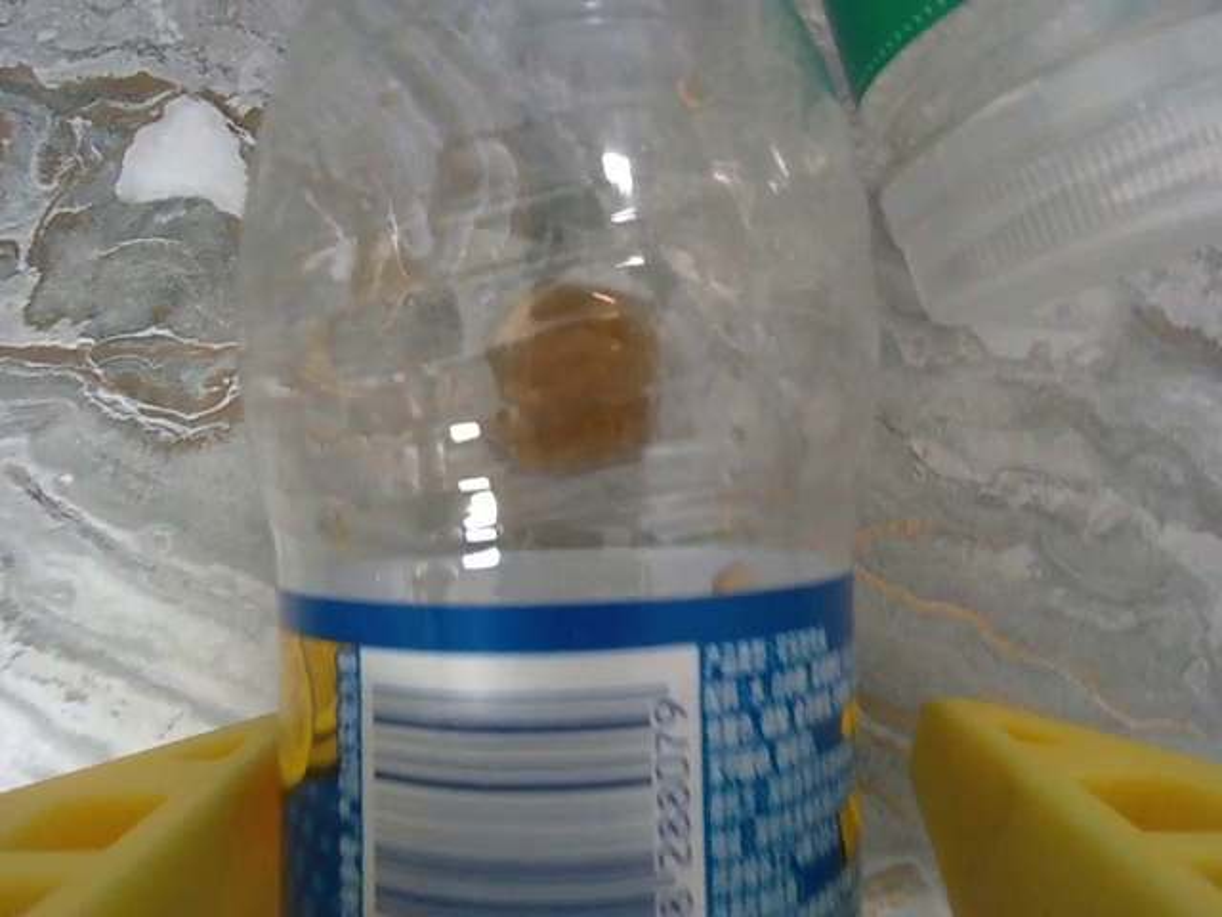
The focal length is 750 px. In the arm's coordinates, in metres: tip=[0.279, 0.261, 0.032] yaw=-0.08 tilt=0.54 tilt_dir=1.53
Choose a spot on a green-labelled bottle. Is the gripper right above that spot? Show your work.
Green-labelled bottle: pixel (1070, 191)
Going straight down, the gripper lands at: (622, 741)
Error right in the picture ≈ 0.045 m
Error up in the picture ≈ 0.059 m
Picture right, in the arm's axes = (cos(yaw), sin(yaw)) = (cos(-0.08), sin(-0.08)) = (0.997, -0.080)
Picture up, in the arm's axes = (-sin(yaw), cos(yaw)) = (0.080, 0.997)
Move = error right × picture right + error up × picture up = 0.045 × (0.997, -0.080) + 0.059 × (0.080, 0.997) = (0.050, 0.055) m
New position = tip + move = (0.279, 0.261) + (0.050, 0.055) = (0.329, 0.316) m
Distance to move = √(0.050² + 0.055²) = 0.074 m
Lined up (within 0.02 m)? 0.074 ≥ 0.02, so no
